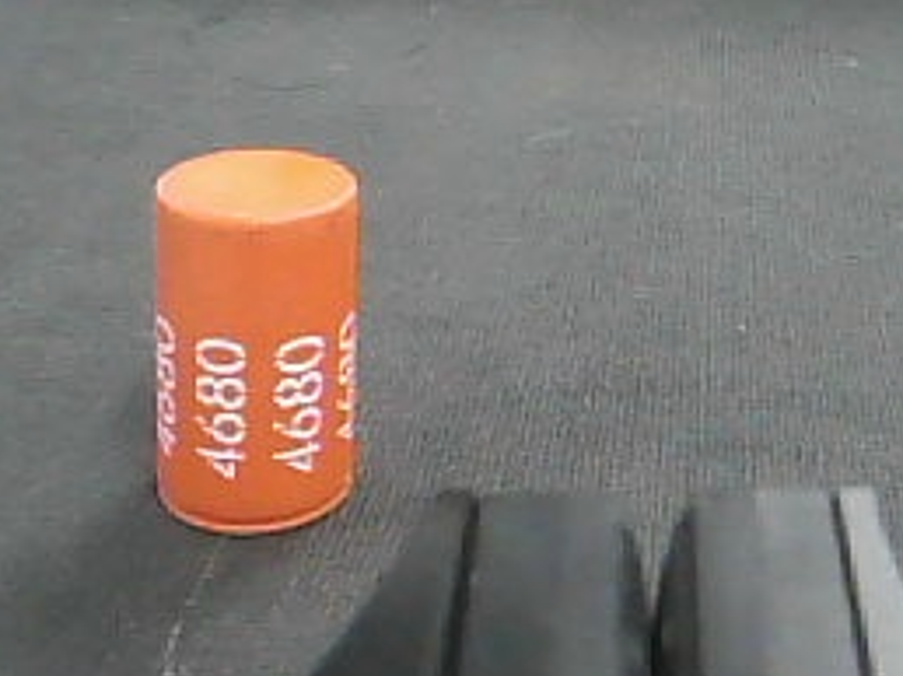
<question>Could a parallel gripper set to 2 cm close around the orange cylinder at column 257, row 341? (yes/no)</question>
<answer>no</answer>
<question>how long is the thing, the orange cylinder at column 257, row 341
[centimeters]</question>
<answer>It measures roughly 8.8 cm.</answer>
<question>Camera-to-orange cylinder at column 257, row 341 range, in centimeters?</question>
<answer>38.3 cm or so.</answer>
